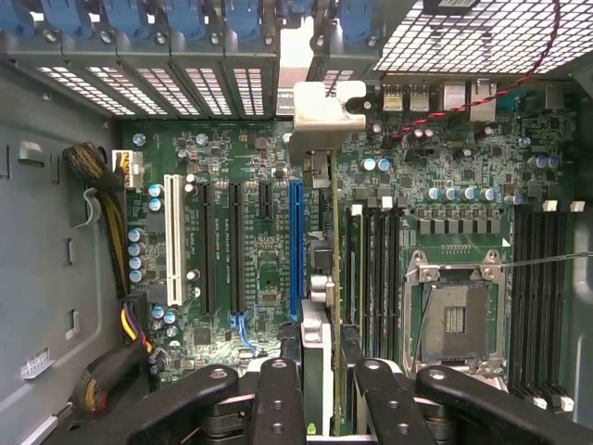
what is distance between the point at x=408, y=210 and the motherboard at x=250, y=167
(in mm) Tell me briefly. The distance of the point at x=408, y=210 from the motherboard at x=250, y=167 is about 114 millimeters.
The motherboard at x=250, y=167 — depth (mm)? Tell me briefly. The camera is separated from the motherboard at x=250, y=167 by 249 millimeters.
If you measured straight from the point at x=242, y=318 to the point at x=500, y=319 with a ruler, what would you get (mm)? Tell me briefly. The distance from the point at x=242, y=318 to the point at x=500, y=319 is 188 millimeters.
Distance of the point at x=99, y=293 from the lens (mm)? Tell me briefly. The distance from the camera to the point at x=99, y=293 is 222 millimeters.
